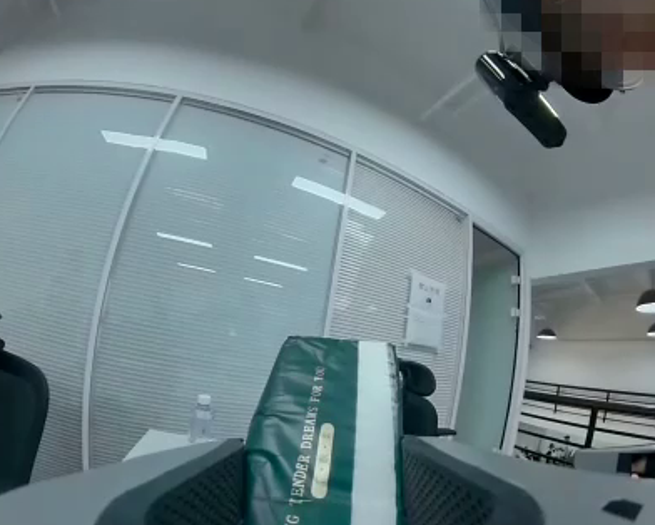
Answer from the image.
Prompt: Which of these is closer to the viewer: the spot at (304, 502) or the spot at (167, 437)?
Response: The spot at (304, 502).

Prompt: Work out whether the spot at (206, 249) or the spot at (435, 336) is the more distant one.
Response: The spot at (435, 336).

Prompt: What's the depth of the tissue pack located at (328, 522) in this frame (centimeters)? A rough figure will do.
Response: 5 centimetres.

